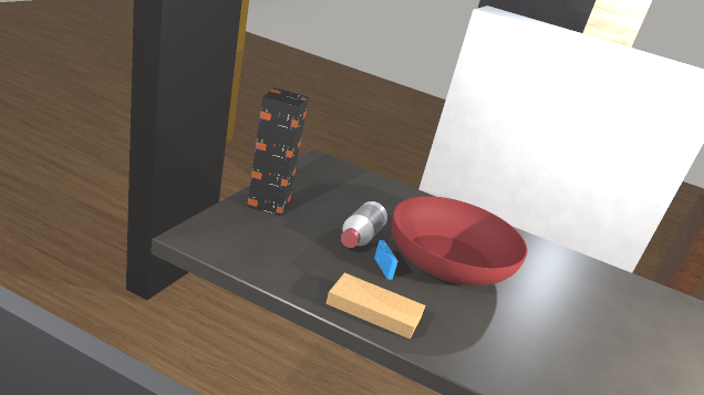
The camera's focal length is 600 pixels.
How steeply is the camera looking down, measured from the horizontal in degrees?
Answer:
about 26 deg
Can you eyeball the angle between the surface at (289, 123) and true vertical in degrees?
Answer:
about 0 deg
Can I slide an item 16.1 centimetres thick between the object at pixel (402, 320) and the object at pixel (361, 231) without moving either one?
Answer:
no
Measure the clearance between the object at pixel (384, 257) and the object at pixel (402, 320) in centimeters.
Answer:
about 6.1 centimetres
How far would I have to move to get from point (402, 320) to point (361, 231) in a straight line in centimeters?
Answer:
about 20.8 centimetres
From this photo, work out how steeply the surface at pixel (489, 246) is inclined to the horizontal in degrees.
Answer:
about 38 deg
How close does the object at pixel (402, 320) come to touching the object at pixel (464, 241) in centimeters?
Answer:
about 7.7 centimetres
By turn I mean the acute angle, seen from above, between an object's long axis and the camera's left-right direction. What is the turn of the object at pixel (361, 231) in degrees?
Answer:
about 66 deg
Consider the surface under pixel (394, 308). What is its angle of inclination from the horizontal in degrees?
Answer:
about 0 deg
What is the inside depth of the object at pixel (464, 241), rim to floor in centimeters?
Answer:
about 5.8 centimetres
